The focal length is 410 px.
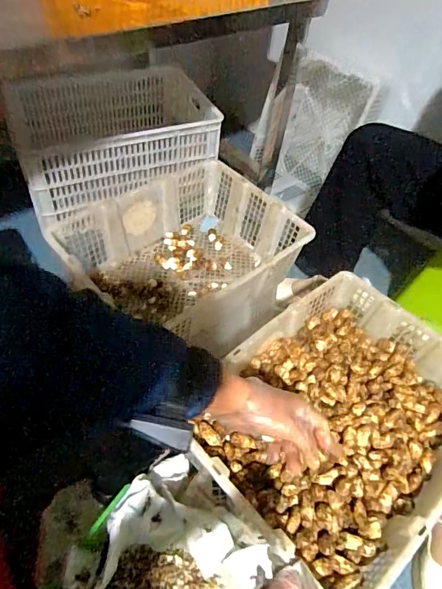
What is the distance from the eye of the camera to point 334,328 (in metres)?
0.84

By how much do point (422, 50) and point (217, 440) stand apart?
1241 mm

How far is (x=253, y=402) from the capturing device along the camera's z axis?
17.20 inches

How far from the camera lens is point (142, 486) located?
2.373 feet

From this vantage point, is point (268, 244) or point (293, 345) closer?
point (293, 345)

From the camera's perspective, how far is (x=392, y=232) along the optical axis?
1.01 m

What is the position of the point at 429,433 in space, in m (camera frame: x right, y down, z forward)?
(0.352, 0.234, 0.694)

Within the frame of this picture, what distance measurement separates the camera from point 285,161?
1.63m

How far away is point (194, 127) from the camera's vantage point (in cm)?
116.9

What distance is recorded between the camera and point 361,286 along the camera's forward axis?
0.82 meters

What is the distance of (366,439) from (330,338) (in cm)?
19.9

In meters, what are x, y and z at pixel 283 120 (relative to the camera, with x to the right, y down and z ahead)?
(0.204, -0.570, 1.334)

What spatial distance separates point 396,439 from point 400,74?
43.32 inches

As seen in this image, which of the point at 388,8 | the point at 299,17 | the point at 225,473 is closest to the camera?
the point at 225,473

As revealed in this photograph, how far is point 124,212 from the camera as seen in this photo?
90.3cm

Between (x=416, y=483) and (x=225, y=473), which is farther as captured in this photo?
(x=416, y=483)

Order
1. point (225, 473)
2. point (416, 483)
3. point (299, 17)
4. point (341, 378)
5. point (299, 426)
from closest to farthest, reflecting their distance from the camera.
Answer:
point (299, 426), point (225, 473), point (416, 483), point (341, 378), point (299, 17)

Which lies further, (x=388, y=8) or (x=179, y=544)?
(x=388, y=8)

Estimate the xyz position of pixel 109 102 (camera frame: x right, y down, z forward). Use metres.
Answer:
(-0.377, -0.652, 1.377)

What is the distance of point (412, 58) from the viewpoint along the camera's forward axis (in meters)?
1.21

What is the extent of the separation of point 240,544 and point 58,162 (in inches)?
38.71

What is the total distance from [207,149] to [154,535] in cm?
100.4

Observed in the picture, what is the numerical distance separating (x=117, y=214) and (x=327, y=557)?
731 millimetres
